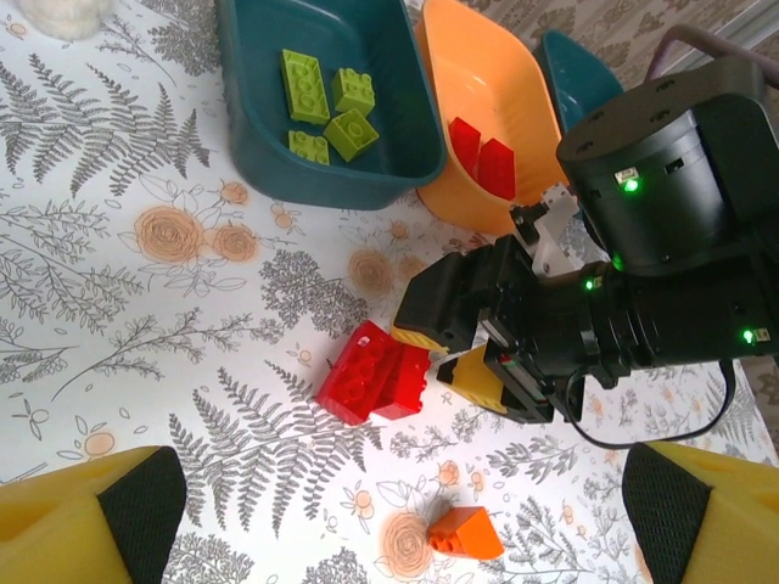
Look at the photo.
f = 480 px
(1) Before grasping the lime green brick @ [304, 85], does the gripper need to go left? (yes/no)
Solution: yes
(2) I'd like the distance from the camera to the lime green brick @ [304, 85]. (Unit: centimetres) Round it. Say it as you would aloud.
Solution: thirty-nine centimetres
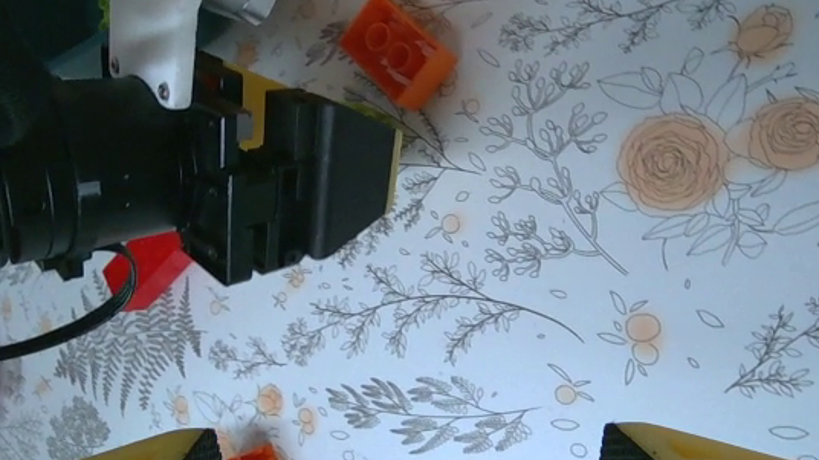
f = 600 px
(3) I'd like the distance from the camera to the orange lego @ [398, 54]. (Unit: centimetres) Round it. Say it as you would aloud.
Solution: twenty-seven centimetres
